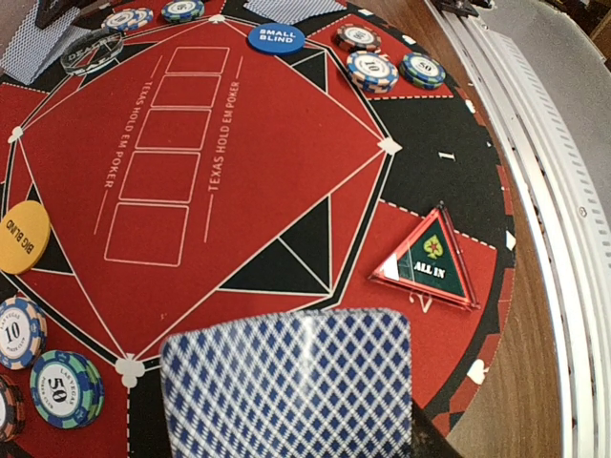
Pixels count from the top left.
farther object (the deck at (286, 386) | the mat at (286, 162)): mat
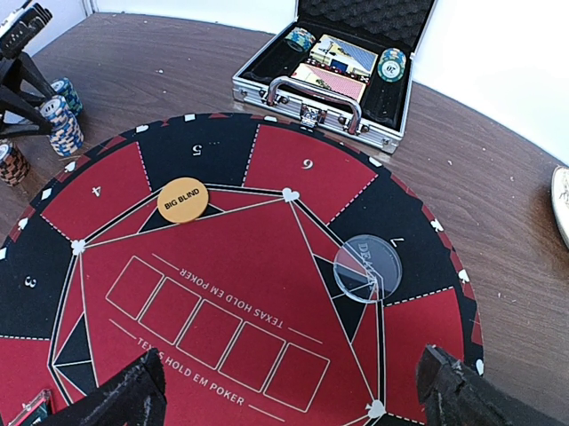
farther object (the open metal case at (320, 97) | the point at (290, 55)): point at (290, 55)
